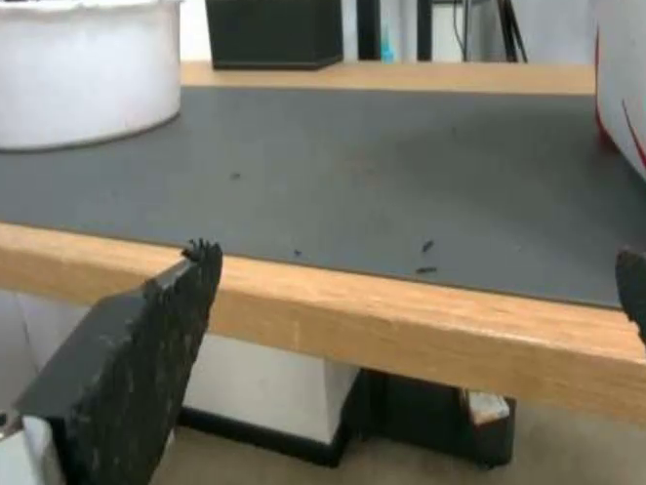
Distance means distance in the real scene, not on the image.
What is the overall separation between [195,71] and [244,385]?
648 mm

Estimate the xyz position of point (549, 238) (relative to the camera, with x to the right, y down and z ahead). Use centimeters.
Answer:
(13.3, -0.2, 26.5)

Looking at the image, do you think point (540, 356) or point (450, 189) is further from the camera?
point (450, 189)

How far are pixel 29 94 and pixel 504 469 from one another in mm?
1107

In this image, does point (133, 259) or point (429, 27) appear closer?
point (133, 259)

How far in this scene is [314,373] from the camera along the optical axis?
1.160 meters

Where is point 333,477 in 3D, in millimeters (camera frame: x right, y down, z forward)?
(28, 445, 1192)

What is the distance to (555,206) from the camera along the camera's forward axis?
0.972 feet

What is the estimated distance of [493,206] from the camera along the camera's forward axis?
0.306 meters

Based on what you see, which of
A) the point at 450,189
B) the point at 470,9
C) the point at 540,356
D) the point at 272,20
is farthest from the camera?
the point at 470,9

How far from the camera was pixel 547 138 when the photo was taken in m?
0.406

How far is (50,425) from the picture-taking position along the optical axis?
0.076 meters

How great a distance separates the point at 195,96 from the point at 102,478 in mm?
634

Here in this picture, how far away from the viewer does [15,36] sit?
0.430 metres

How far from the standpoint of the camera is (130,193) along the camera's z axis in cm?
39.2

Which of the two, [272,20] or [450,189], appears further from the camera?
[272,20]

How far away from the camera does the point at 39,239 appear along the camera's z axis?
0.342 meters

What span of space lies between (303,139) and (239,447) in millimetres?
1002

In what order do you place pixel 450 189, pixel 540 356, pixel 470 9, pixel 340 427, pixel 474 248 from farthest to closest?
pixel 470 9 > pixel 340 427 > pixel 450 189 > pixel 474 248 > pixel 540 356

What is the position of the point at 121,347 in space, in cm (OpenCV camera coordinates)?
(-3.5, 1.4, 8.8)

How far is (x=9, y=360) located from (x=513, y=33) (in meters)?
2.445

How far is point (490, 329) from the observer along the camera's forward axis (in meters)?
0.214

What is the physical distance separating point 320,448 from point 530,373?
1075 millimetres
